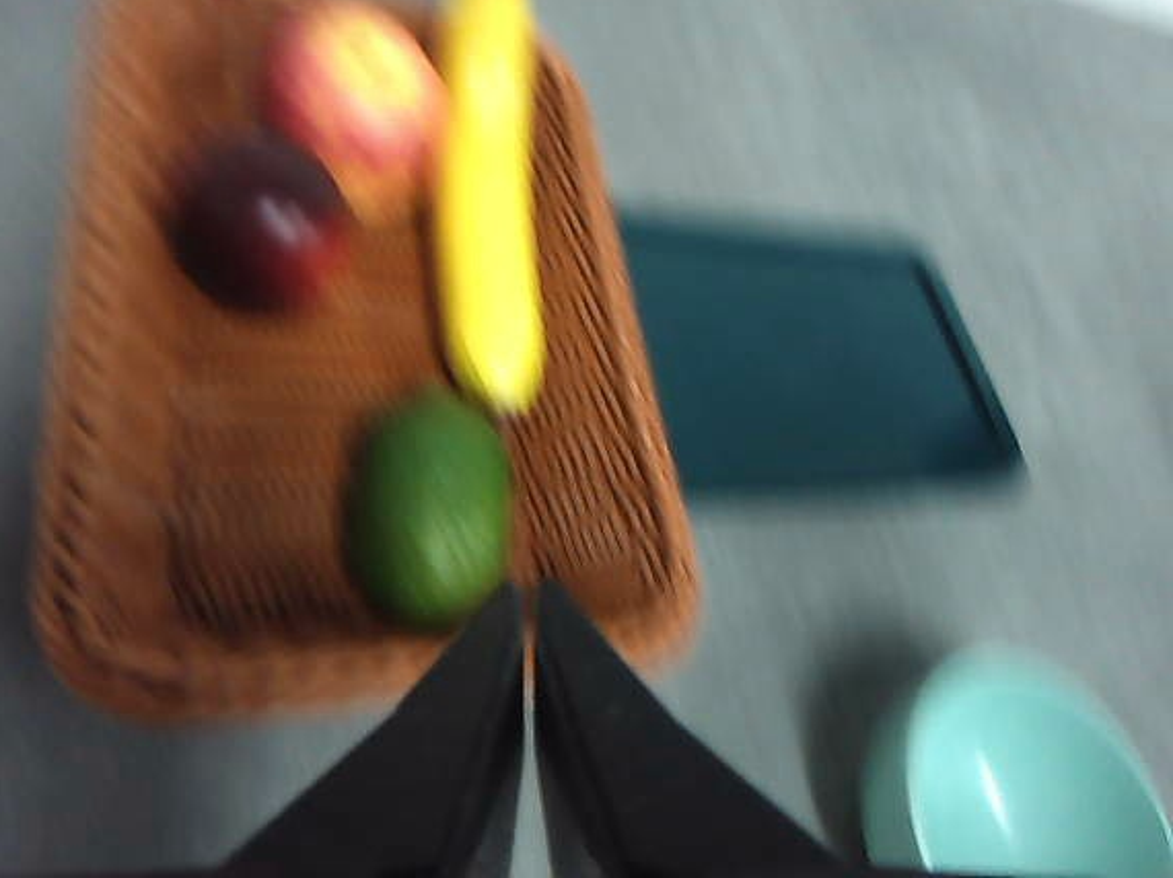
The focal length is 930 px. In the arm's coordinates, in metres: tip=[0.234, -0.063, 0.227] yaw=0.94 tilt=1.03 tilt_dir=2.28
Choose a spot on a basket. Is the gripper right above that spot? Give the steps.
Basket: at (196, 599)
Spot straight below the gripper: (292, 870)
Gap right in the picture ~ -0.043 m
Gap up in the picture ~ 0.075 m
Picture right, in the arm's axes = (cos(yaw), sin(yaw)) = (cos(0.94), sin(0.94)) = (0.590, 0.808)
Picture up, in the arm's axes = (-sin(yaw), cos(yaw)) = (-0.808, 0.590)
Move = gap right * picture right + gap up * picture up = -0.043 * (0.590, 0.808) + 0.075 * (-0.808, 0.590) = (-0.086, 0.010) m
Target = tip + move = (0.234, -0.063) + (-0.086, 0.010) = (0.148, -0.053) m
Length of the move = sqrt((-0.086)**2 + 0.010**2) = 0.087 m
Lined up (within 0.02 m)? 0.087 >= 0.02, so no
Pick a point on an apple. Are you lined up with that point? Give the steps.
Apple: at (264, 225)
Spot straight below the gripper: (292, 870)
Gap right in the picture ~ -0.047 m
Gap up in the picture ~ 0.182 m
Picture right, in the arm's axes = (cos(yaw), sin(yaw)) = (cos(0.94), sin(0.94)) = (0.590, 0.808)
Picture up, in the arm's axes = (-sin(yaw), cos(yaw)) = (-0.808, 0.590)
Move = gap right * picture right + gap up * picture up = -0.047 * (0.590, 0.808) + 0.182 * (-0.808, 0.590) = (-0.175, 0.069) m
Target = tip + move = (0.234, -0.063) + (-0.175, 0.069) = (0.059, 0.006) m
Length of the move = sqrt((-0.175)**2 + 0.069**2) = 0.188 m
Lined up (within 0.02 m)? 0.188 >= 0.02, so no
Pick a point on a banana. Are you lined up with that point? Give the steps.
Banana: at (488, 290)
Spot straight below the gripper: (292, 870)
Gap right in the picture ~ 0.038 m
Gap up in the picture ~ 0.195 m
Picture right, in the arm's axes = (cos(yaw), sin(yaw)) = (cos(0.94), sin(0.94)) = (0.590, 0.808)
Picture up, in the arm's axes = (-sin(yaw), cos(yaw)) = (-0.808, 0.590)
Move = gap right * picture right + gap up * picture up = 0.038 * (0.590, 0.808) + 0.195 * (-0.808, 0.590) = (-0.135, 0.146) m
Target = tip + move = (0.234, -0.063) + (-0.135, 0.146) = (0.099, 0.083) m
Length of the move = sqrt((-0.135)**2 + 0.146**2) = 0.199 m
Lined up (within 0.02 m)? 0.199 >= 0.02, so no
